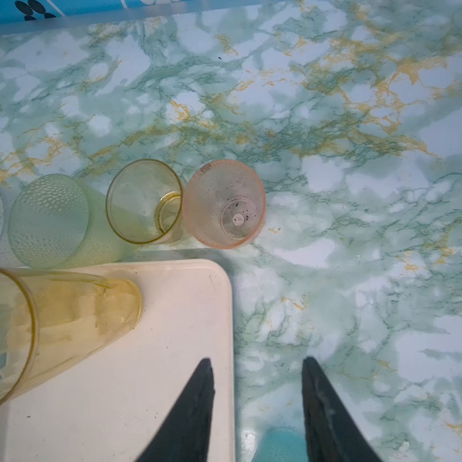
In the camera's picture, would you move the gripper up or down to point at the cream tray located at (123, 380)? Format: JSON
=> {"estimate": "down"}
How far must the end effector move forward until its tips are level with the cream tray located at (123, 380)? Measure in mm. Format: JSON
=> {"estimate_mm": 120}
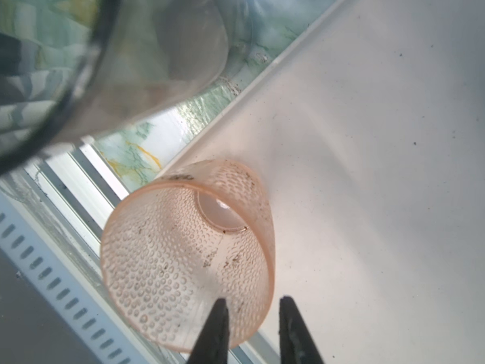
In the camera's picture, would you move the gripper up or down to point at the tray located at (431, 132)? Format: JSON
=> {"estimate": "up"}
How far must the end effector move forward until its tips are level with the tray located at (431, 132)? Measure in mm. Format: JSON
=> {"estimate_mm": 86}
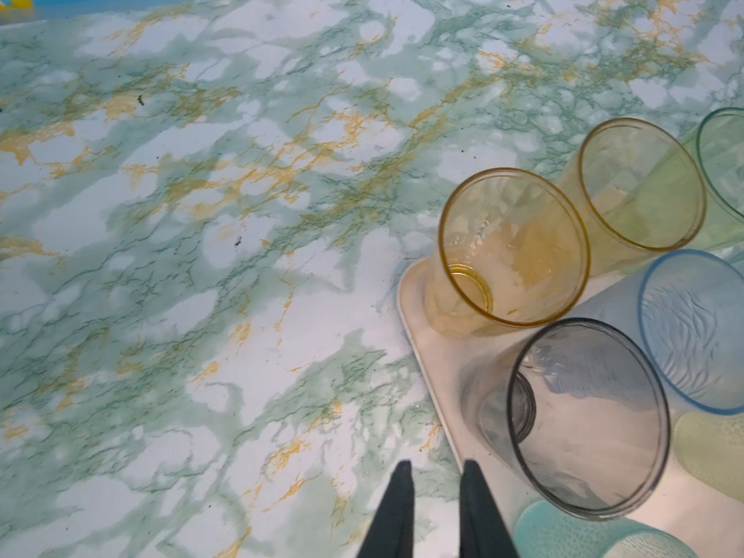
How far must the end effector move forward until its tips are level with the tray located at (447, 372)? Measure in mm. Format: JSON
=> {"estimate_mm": 179}
